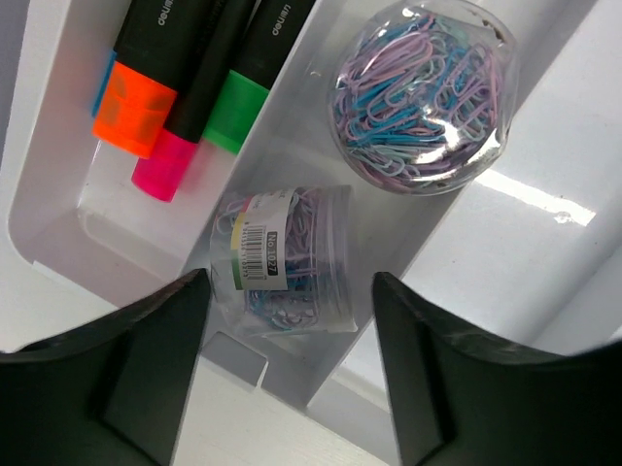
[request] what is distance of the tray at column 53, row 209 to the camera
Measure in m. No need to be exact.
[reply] It's about 0.19 m away.
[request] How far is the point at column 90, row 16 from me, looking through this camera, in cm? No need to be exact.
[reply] 15 cm, roughly.
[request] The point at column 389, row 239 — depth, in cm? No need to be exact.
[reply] Approximately 18 cm.
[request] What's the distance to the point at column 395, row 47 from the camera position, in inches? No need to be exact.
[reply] I'd estimate 5 in.
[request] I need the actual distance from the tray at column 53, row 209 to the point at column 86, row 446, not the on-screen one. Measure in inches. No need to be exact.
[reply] ~6 in
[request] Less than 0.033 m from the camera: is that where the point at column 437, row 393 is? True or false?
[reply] false
